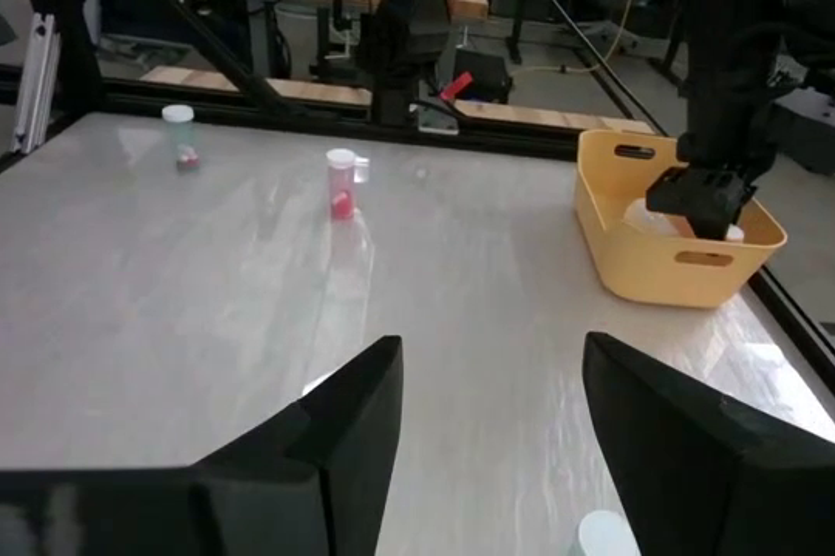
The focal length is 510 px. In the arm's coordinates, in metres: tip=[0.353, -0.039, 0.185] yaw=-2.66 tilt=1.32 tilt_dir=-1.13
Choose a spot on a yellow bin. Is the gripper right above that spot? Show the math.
Yellow bin: at (670, 271)
Going straight down, the gripper lands: below the picture
Gap right in the picture ≈ 0.179 m
Gap up in the picture ≈ 0.253 m
Picture right, in the arm's axes = (cos(yaw), sin(yaw)) = (cos(-2.66), sin(-2.66)) = (-0.886, -0.463)
Picture up, in the arm's axes = (-sin(yaw), cos(yaw)) = (0.463, -0.886)
Move = gap right × picture right + gap up × picture up = 0.179 × (-0.886, -0.463) + 0.253 × (0.463, -0.886) = (-0.041, -0.307) m
Target = tip + move = (0.353, -0.039) + (-0.041, -0.307) = (0.312, -0.346) m
Length of the move = √((-0.041)² + (-0.307)²) = 0.310 m
Lined up (within 0.02 m)? 0.310 ≥ 0.02, so no
